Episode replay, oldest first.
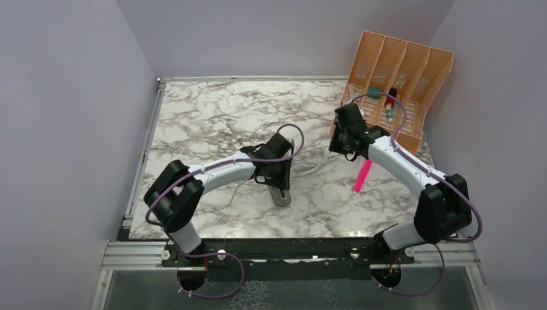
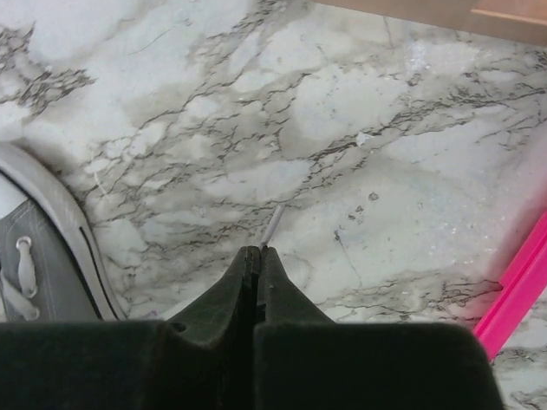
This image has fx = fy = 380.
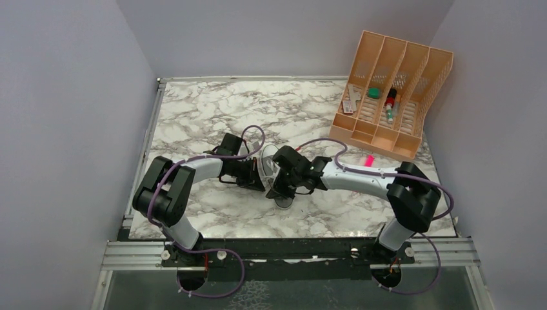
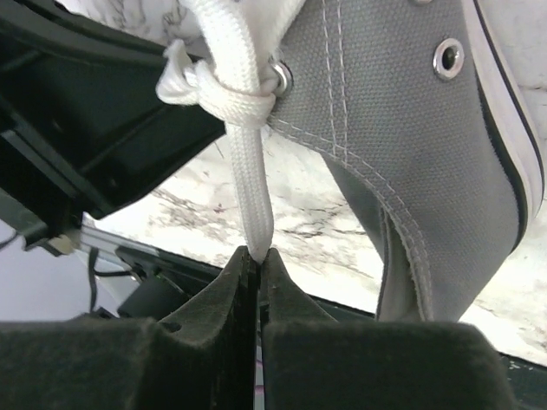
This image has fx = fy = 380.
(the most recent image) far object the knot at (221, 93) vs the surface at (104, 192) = surface at (104, 192)
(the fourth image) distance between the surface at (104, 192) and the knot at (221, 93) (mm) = 82
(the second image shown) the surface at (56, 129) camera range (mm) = 280
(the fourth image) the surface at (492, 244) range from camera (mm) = 110
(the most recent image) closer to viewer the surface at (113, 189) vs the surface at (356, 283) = surface at (113, 189)
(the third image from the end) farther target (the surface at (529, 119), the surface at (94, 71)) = surface at (94, 71)
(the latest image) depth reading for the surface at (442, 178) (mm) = 94
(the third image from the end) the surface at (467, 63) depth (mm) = 207
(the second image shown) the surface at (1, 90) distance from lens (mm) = 283
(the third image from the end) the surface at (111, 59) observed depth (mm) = 256
